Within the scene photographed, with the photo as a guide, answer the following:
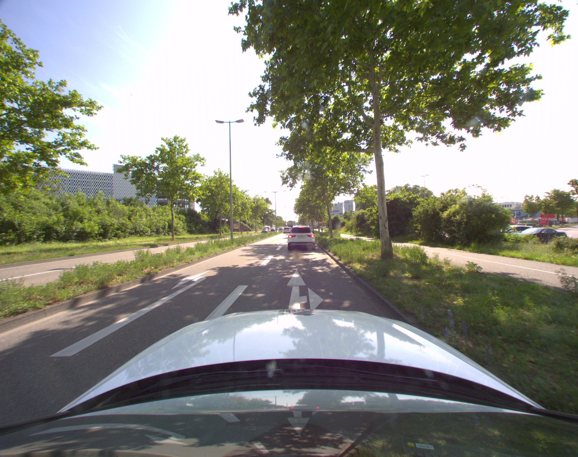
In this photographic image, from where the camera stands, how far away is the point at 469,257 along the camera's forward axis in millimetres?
9743

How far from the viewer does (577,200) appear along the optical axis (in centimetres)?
1390

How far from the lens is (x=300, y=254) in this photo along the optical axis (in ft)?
39.2

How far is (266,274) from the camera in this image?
691 centimetres

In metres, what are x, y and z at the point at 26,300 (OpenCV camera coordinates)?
(-4.83, 1.30, 3.92)

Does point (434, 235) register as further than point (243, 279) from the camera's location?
Yes

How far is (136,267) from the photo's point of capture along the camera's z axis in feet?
22.3

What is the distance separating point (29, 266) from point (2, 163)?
5.03m

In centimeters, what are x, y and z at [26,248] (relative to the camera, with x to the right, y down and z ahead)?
(-2158, 171, 1749)

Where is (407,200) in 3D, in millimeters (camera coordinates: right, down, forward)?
(11874, -2787, 22520)

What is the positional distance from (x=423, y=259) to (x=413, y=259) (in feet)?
2.28

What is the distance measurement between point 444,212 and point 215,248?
1735 cm

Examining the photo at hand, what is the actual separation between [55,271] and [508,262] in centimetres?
1718

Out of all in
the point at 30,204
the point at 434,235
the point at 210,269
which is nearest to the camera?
the point at 210,269

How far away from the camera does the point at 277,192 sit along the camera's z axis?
5197cm

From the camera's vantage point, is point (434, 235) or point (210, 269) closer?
point (210, 269)

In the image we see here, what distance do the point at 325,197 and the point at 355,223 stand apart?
42.9 ft

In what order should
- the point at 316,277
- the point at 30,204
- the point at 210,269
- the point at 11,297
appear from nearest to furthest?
the point at 11,297 → the point at 316,277 → the point at 210,269 → the point at 30,204

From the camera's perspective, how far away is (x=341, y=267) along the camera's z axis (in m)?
7.81

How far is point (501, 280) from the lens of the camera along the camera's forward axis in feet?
17.7

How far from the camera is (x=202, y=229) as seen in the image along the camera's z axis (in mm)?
55009

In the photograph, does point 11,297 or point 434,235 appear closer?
point 11,297

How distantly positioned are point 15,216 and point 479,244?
36.6 metres
